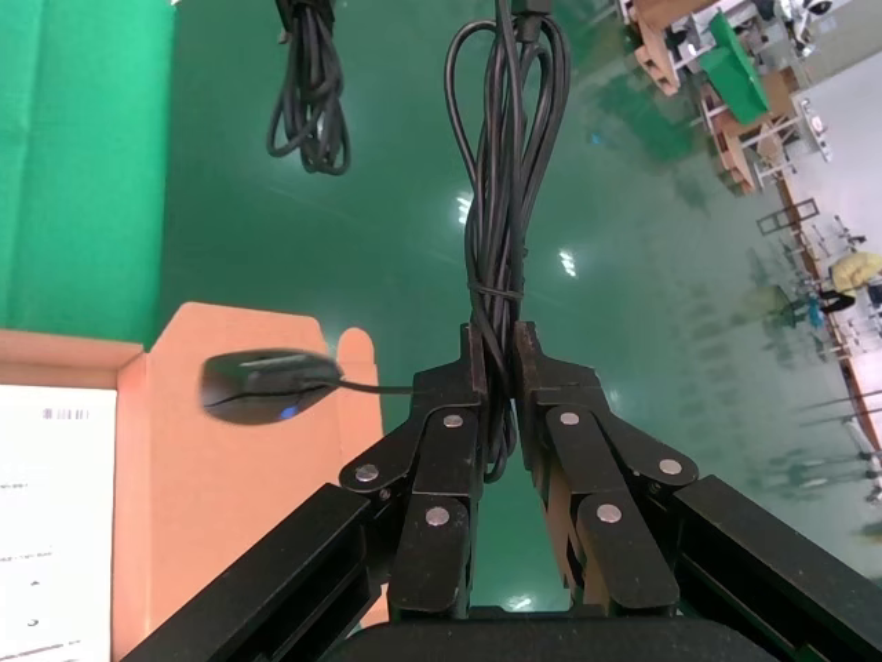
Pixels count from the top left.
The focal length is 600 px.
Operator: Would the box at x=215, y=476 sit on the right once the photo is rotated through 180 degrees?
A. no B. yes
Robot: B
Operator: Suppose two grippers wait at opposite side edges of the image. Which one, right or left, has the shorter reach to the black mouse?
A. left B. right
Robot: A
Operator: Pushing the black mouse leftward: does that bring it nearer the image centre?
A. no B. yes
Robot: A
